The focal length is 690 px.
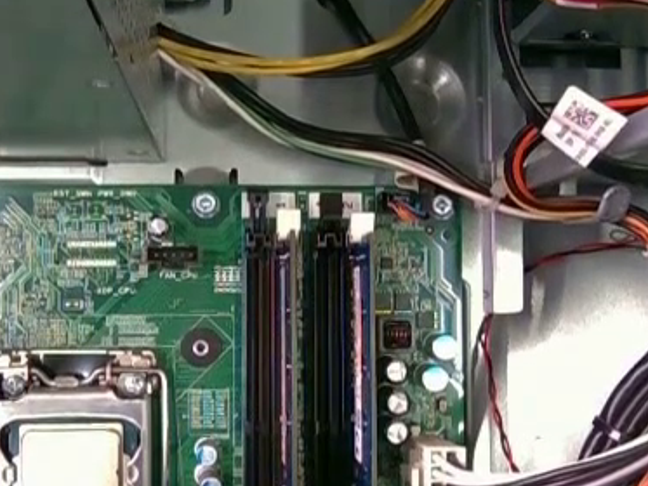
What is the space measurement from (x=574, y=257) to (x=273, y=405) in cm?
11.5

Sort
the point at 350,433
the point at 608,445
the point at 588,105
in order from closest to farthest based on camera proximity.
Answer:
the point at 588,105 < the point at 608,445 < the point at 350,433

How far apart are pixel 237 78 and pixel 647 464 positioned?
147mm

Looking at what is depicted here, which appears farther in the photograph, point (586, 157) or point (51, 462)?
point (51, 462)

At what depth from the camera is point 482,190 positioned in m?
0.209

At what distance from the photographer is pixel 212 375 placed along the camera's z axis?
0.671ft

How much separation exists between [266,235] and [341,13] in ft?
0.265

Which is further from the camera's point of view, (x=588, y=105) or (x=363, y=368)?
(x=363, y=368)

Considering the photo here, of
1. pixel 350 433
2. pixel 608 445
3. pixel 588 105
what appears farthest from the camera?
pixel 350 433

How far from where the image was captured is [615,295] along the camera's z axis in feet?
0.794

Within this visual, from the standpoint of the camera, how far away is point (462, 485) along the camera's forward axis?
180 mm

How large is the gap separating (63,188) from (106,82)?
7.3cm

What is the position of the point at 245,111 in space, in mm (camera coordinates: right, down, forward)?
(-23, -39, 205)

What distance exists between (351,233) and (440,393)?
0.195 ft

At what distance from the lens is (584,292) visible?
9.46 inches

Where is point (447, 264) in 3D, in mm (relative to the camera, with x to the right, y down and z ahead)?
(38, 7, 218)

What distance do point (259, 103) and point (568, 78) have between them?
104 millimetres

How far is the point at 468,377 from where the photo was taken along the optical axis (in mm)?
225

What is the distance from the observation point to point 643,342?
0.794 ft

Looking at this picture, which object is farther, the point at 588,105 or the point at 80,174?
the point at 80,174

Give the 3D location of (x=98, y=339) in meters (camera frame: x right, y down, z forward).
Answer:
(-0.068, 0.029, 0.201)

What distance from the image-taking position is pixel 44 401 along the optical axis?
0.628ft

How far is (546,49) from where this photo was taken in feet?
0.769
